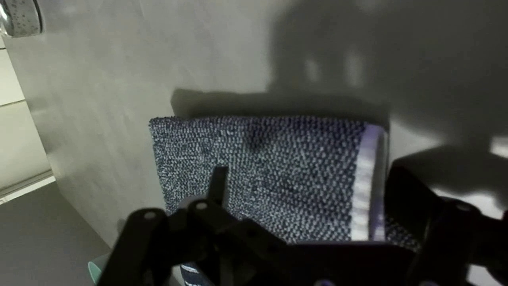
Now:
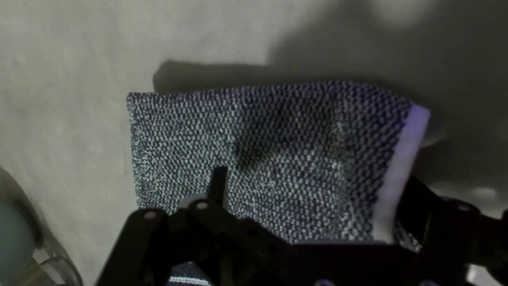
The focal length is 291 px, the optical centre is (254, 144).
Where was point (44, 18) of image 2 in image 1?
[146, 71]
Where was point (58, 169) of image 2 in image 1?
hidden
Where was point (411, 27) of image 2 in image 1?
out of view
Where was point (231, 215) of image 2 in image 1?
on the gripper
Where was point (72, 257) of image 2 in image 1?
out of view
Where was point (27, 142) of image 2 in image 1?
[146, 194]
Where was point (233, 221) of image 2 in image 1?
on the gripper
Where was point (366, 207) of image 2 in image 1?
moved
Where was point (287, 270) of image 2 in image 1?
on the gripper
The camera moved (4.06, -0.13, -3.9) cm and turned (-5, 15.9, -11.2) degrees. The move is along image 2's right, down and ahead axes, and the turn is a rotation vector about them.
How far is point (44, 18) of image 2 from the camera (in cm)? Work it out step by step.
Match in image 1: (146, 71)
Lens distortion: small
Corrected for the turn = (146, 71) rotated by (5, -15.9, 11.2) degrees = (59, -3)
Parallax in y = -3 − 18 = -21 px
Pixels from centre = -3 − 144 = -147 px
Depth = (focal length × move down − pixels from centre × move ahead) / parallax = (291 × (-0.13) − (-147) × (-3.9)) / (-21) = (-37.83 − 573.3) / (-21) = -611.13 / (-21) = 29.1 cm
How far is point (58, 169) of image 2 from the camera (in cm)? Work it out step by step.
Match in image 1: hidden, so can't triangulate
Depth ≈ 38.0 cm
